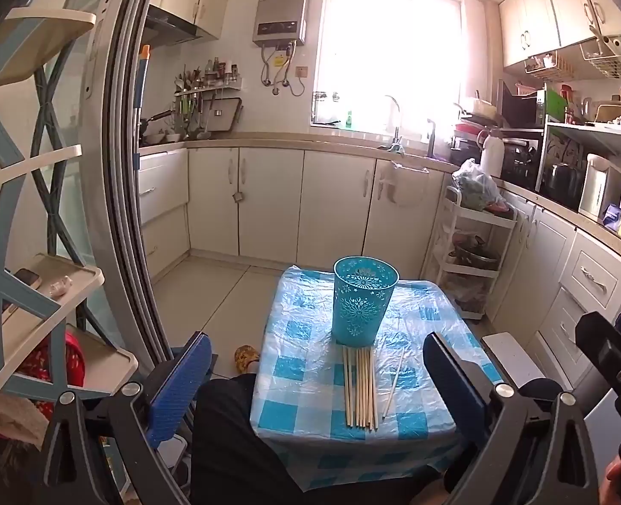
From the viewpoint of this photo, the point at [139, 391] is 2.5 in away.
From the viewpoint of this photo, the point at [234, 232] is 61.0 in away.
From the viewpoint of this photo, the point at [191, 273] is 59.3 in away.
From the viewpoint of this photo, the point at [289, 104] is 65.7 in away.
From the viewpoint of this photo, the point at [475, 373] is 2.8 in away.
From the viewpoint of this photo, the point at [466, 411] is 2.6 in away.
